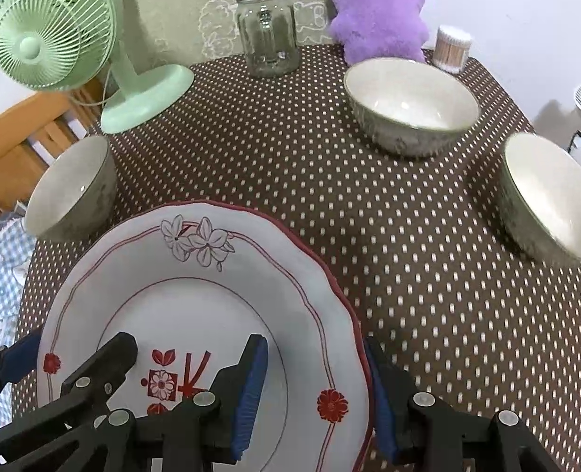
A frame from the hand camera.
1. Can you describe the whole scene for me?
A large white oval plate with a red rim and floral decoration sits on a dark tablecloth with white dots, with black gripper parts in front of it. Pale bowls are spread around the table. Toward the back are a small green fan, a clear glass jar, a purple object and a small white container with a brown top.
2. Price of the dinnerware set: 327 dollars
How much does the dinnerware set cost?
327 dollars
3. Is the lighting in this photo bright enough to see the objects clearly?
Yes, the scene is brightly and fairly evenly lit, so the objects are easy to see.
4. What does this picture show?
It shows a black gripper over a table with a decorated oval plate, several bowls and a small green fan.
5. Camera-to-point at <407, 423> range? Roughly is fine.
6cm.
